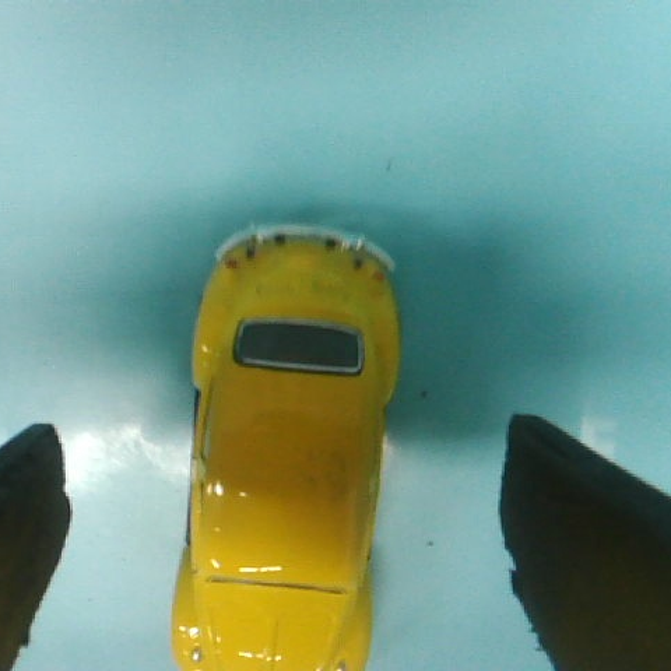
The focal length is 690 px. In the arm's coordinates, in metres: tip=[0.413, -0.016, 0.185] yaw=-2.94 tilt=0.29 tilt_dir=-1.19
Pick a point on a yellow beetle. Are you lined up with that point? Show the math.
Yellow beetle: pixel (295, 364)
Where the gripper would land: (279, 465)
Offset right in the image ≈ 0.002 m
Offset up in the image ≈ 0.019 m
Image right, in the arm's axes = (cos(yaw), sin(yaw)) = (cos(-2.94), sin(-2.94)) = (-0.980, -0.200)
Image up, in the arm's axes = (-sin(yaw), cos(yaw)) = (0.200, -0.980)
Move = offset right × image right + offset up × image up = 0.002 × (-0.980, -0.200) + 0.019 × (0.200, -0.980) = (0.002, -0.019) m
New position = tip + move = (0.413, -0.016) + (0.002, -0.019) = (0.415, -0.035) m
Length of the move = √(0.002² + (-0.019)²) = 0.019 m
Lined up (within 0.02 m)? 0.019 < 0.02, so yes
